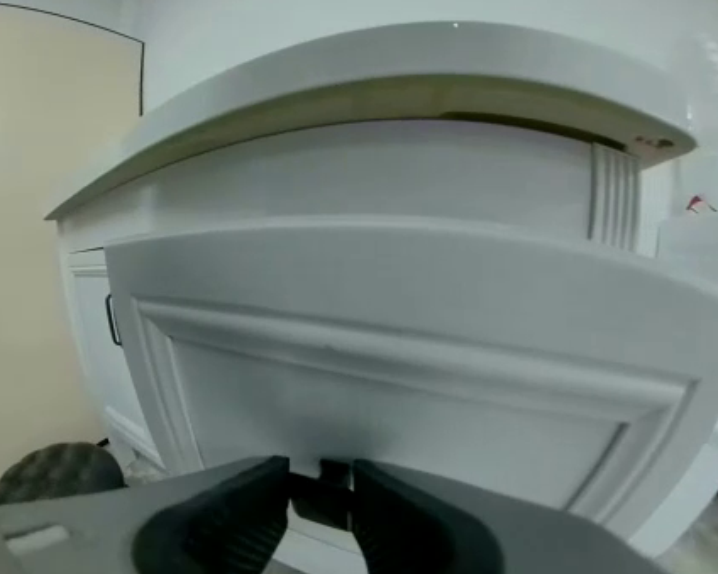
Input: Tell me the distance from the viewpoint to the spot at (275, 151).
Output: 20.9 cm.
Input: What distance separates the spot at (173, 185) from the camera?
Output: 24.5 cm.
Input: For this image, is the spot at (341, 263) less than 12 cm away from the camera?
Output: Yes.
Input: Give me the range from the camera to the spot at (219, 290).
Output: 8.6 cm.
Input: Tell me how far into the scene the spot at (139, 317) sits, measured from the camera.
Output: 9.7 cm.
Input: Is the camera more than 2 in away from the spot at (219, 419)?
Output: Yes.
